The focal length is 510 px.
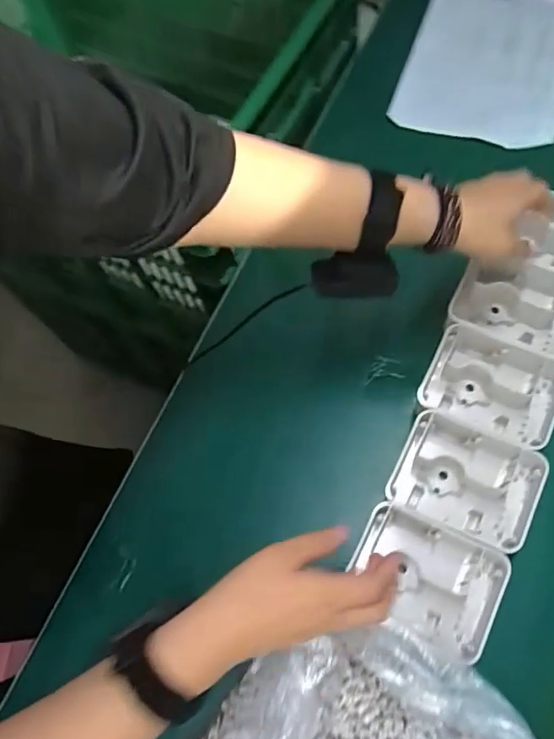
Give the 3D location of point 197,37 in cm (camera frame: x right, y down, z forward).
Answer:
(-11.8, -57.1, 105.4)

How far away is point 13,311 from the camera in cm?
131.9

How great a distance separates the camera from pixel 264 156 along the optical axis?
1.205 ft

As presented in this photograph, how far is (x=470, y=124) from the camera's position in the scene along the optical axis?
0.644 m

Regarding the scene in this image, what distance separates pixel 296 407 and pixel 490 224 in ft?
0.856

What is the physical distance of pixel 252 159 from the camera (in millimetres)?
365

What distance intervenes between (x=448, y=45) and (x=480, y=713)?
741 mm

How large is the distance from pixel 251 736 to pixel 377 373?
35.4cm

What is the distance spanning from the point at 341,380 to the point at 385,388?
4.8 centimetres

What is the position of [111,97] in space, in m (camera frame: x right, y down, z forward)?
(-0.081, -0.137, 0.314)

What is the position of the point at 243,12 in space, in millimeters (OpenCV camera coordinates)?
(-33, -570, 970)

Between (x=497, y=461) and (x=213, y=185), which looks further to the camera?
(x=497, y=461)

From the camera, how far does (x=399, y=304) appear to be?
1.726 feet

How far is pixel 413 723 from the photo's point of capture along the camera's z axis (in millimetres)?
359

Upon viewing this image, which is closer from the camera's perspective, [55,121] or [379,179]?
[55,121]

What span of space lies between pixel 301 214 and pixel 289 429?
0.237 metres

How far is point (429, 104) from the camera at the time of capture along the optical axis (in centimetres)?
66.2

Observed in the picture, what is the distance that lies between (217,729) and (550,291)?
518 millimetres

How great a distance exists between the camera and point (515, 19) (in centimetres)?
68.8

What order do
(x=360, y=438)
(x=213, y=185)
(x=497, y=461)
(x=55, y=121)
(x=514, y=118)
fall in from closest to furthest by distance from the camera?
1. (x=55, y=121)
2. (x=213, y=185)
3. (x=497, y=461)
4. (x=360, y=438)
5. (x=514, y=118)

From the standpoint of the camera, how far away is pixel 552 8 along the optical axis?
693 millimetres

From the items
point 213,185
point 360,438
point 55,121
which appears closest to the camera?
point 55,121

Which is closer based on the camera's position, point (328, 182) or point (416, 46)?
point (328, 182)
